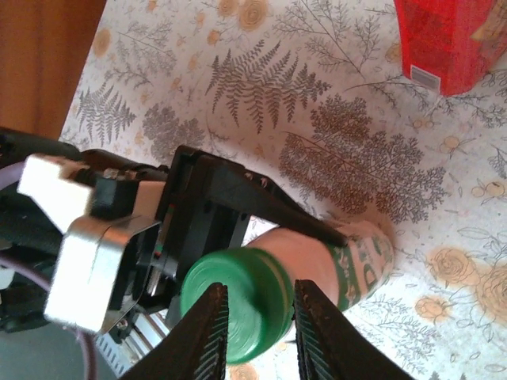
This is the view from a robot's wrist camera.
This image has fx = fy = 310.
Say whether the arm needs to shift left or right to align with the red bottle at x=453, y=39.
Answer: right
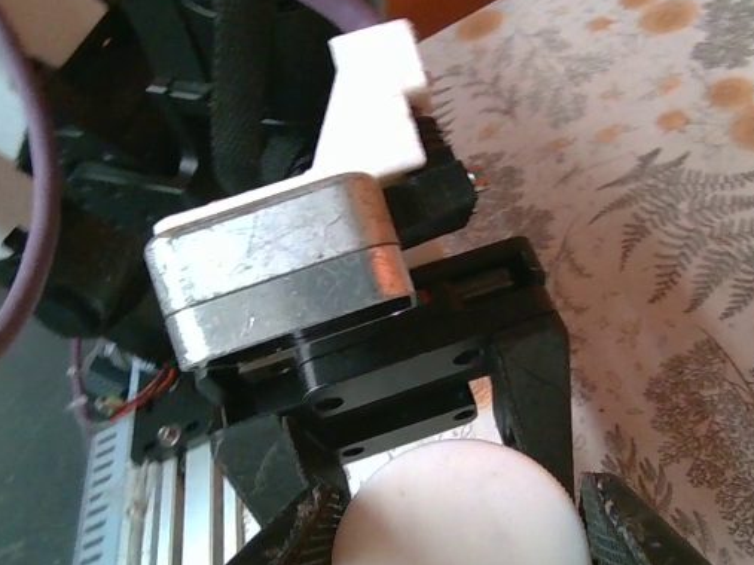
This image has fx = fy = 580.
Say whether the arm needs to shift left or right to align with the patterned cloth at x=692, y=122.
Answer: right
